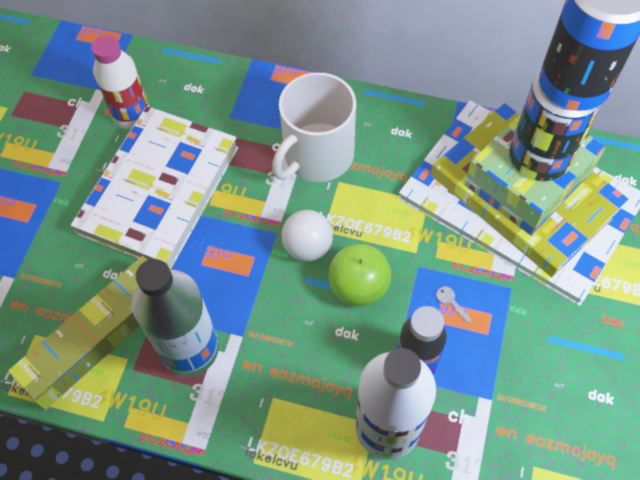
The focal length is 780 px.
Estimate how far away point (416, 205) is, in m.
0.91
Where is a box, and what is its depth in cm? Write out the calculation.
Position in the image: (80, 341)
Edges: (75, 313), (109, 352)
Apparent size = sqrt((109 - 75)^2 + (352 - 313)^2) = 52 px
Actual size ≈ 5.5 cm
Distance from the camera = focal length * actual size / apparent size = 780 * 5.5 / 52 = 82.5 cm
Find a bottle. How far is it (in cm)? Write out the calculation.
Position in the image: (174, 318)
Edges: (146, 333), (202, 299)
Apparent size = sqrt((202 - 146)^2 + (333 - 299)^2) = 66 px
Actual size ≈ 6.0 cm
Distance from the camera = focal length * actual size / apparent size = 780 * 6.0 / 66 = 70.9 cm
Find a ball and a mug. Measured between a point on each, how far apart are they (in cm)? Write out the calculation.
Ball: at (307, 235), depth ≈ 84.1 cm
Mug: at (316, 114), depth ≈ 95.0 cm
Difference in the image plane ≈ 14.8 cm
Depth difference = 95.0 - 84.1 = 10.9 cm
Straight-line distance = sqrt(difference in the image plane^2 + depth difference^2) = sqrt(14.8^2 + 10.9^2) = 18.4 cm
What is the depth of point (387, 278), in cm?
82.6
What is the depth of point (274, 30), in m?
1.38
